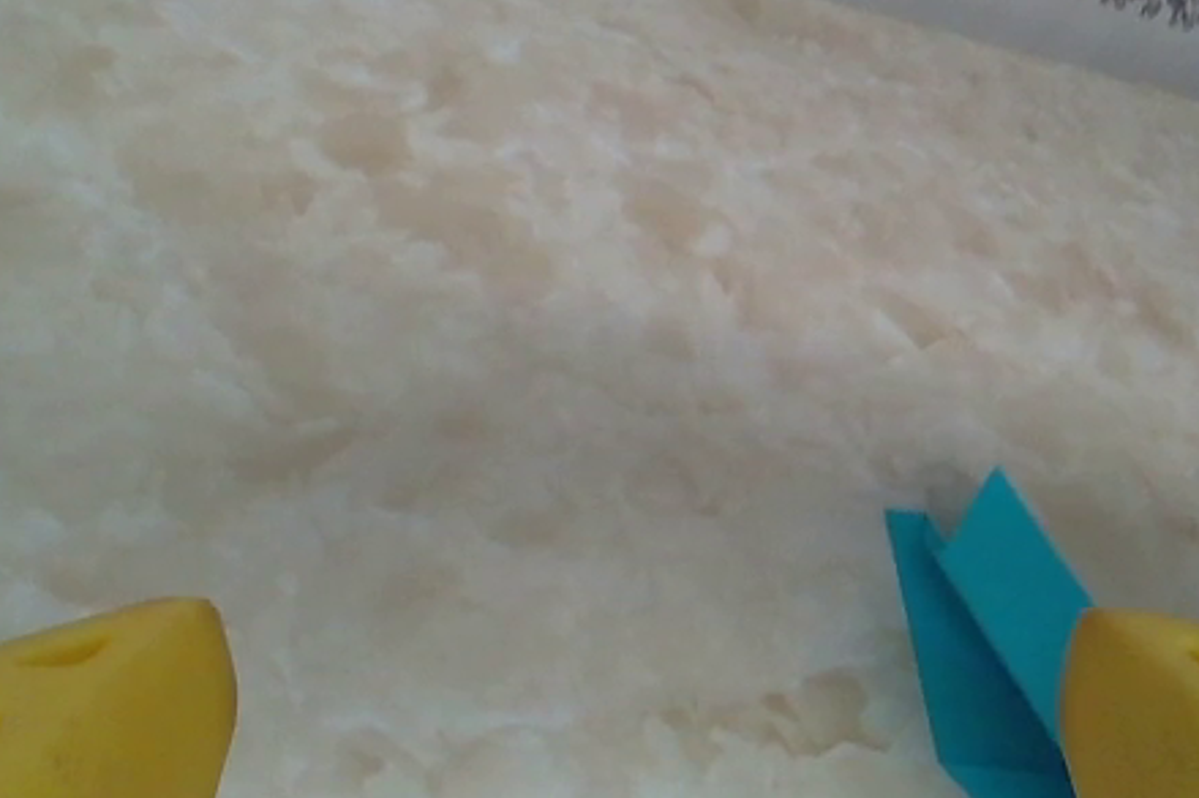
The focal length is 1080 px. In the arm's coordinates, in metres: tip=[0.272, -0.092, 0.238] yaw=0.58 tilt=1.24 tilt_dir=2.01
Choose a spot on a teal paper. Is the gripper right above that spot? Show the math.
Teal paper: pixel (993, 597)
Going straight down, the gripper lands: below the image
Gap right in the image ≈ 0.204 m
Gap up in the image ≈ 0.131 m
Image right, in the arm's axes = (cos(yaw), sin(yaw)) = (cos(0.58), sin(0.58)) = (0.836, 0.548)
Image up, in the arm's axes = (-sin(yaw), cos(yaw)) = (-0.548, 0.836)
Move = gap right × image right + gap up × image up = 0.204 × (0.836, 0.548) + 0.131 × (-0.548, 0.836) = (0.099, 0.221) m
New position = tip + move = (0.272, -0.092) + (0.099, 0.221) = (0.371, 0.129) m
Length of the move = √(0.099² + 0.221²) = 0.242 m
Lined up (within 0.02 m)? 0.242 ≥ 0.02, so no
